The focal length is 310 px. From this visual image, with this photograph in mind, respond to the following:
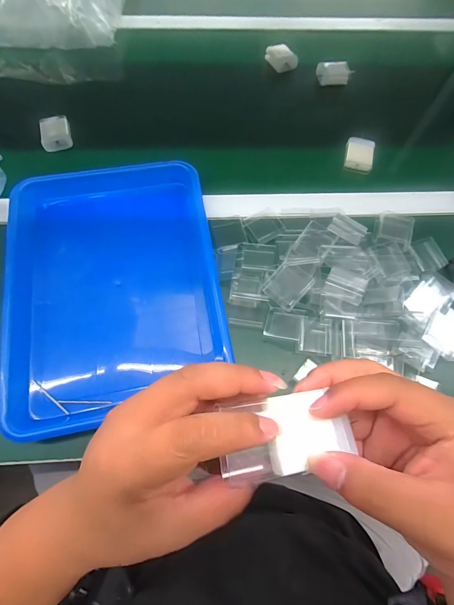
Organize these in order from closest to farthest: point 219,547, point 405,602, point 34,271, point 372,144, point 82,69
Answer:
point 405,602
point 219,547
point 34,271
point 372,144
point 82,69

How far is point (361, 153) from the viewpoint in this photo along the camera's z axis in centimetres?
47.8

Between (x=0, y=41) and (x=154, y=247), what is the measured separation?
535mm

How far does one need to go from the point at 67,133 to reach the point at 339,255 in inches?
17.55

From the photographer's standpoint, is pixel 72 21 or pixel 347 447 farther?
pixel 72 21

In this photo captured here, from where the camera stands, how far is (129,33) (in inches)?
22.79

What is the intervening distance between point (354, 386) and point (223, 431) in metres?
0.07

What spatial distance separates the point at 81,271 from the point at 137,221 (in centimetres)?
10.5

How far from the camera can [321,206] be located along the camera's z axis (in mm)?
448

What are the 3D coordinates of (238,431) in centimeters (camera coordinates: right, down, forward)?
(0.5, 6.1, 14.7)

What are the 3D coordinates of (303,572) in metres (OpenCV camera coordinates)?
(0.068, 0.240, 0.274)

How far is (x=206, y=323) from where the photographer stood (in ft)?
1.25

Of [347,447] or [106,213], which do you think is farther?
[106,213]

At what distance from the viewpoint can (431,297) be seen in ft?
1.21

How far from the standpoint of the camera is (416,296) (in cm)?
38.3

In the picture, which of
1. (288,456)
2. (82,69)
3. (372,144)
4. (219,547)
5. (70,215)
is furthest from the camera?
(82,69)

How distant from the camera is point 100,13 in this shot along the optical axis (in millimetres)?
536

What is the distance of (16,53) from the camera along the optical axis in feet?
1.93

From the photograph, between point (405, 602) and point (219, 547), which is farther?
point (219, 547)

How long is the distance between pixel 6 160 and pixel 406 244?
56.7cm

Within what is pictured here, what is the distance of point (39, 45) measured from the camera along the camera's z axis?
56.7 cm

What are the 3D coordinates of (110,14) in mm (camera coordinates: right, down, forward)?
(-209, -517, 554)

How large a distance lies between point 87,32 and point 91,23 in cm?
1.6
